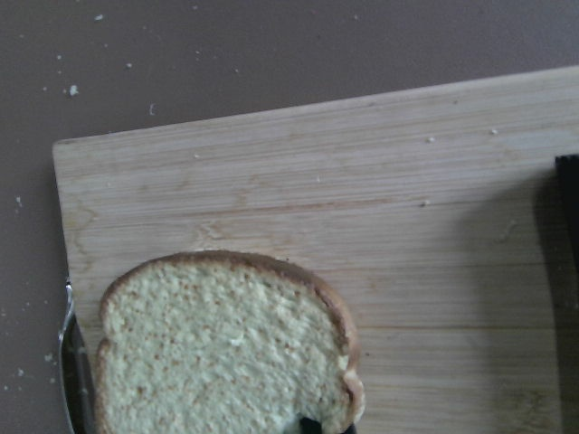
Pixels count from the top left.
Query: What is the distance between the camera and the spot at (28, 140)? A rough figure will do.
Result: 22 cm
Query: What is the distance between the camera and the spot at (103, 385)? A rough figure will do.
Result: 17 cm
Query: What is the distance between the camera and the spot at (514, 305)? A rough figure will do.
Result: 15 cm
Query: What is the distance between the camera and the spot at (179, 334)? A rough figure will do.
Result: 16 cm
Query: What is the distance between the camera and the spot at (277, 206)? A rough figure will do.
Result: 17 cm
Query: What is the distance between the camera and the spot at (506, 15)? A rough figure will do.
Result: 16 cm
